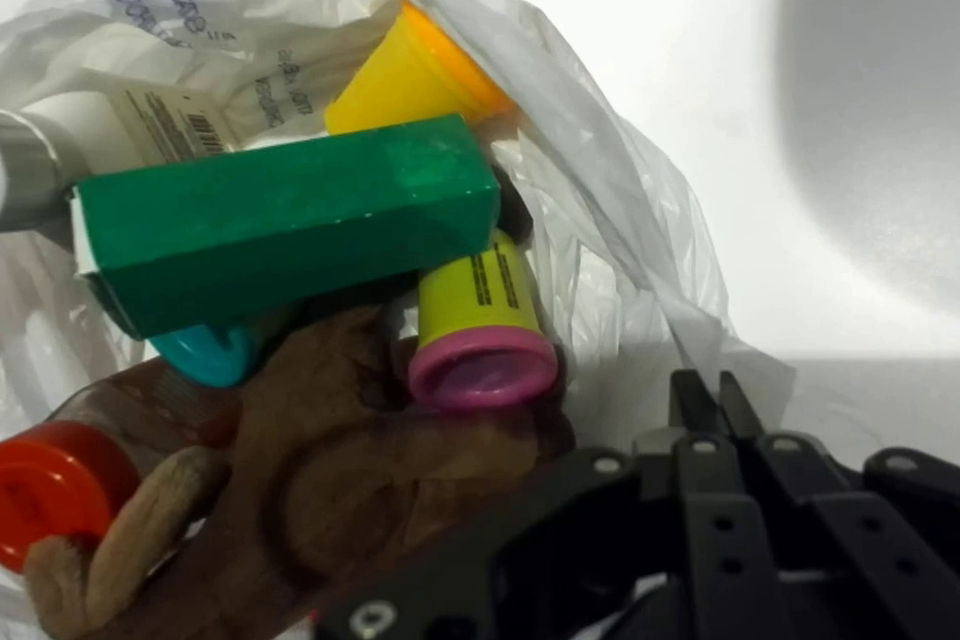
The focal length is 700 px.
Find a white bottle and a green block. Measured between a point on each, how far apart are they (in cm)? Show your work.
White bottle: at (71, 138), depth ~ 18.9 cm
Green block: at (289, 220), depth ~ 19.4 cm
Offset in the image plane ~ 6.1 cm
Depth offset = 19.4 - 18.9 = 0.5 cm
Distance = sqrt(offset in the image plane**2 + depth offset**2) = sqrt(6.1**2 + 0.5**2) = 6.1 cm
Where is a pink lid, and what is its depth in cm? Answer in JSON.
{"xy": [480, 338], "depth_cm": 22.3}
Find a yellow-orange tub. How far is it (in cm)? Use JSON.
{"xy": [414, 77], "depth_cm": 22.4}
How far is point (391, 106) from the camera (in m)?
0.23
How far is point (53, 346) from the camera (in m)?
0.27
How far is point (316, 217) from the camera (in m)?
0.20
